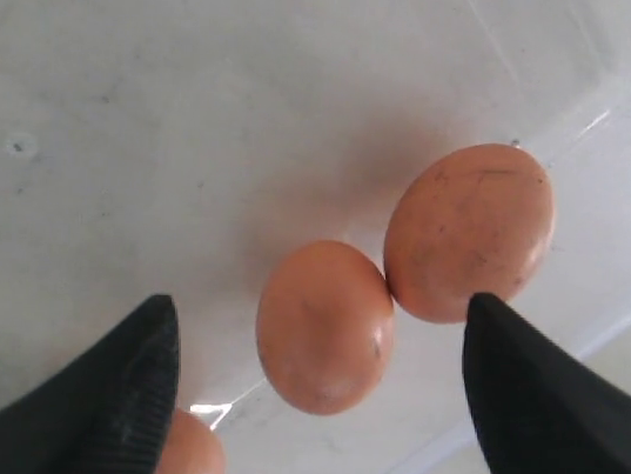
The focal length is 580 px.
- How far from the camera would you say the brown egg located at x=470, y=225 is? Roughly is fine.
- Approx. 15 centimeters
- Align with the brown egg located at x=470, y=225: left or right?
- Right
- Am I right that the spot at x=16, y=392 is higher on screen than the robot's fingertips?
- No
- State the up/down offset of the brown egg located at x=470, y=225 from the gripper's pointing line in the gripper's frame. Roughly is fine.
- Up: 1 centimeter
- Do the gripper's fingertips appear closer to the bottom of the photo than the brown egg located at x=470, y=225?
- Yes
